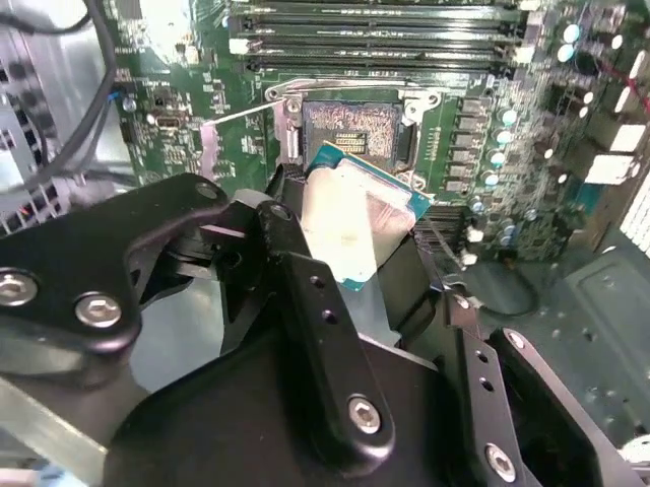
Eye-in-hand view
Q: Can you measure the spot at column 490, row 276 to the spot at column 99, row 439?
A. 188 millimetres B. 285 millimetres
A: B
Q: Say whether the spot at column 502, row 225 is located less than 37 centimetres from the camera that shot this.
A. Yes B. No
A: A
